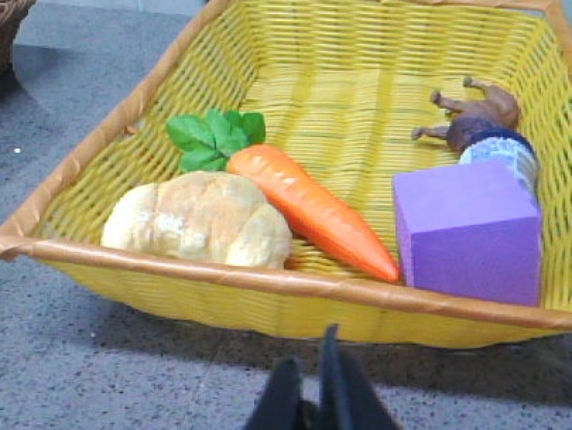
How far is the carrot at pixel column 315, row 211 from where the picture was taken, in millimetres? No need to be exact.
396 millimeters

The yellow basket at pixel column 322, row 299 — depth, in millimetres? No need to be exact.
304 millimeters

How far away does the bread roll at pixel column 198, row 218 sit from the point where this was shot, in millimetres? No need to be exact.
357 millimeters

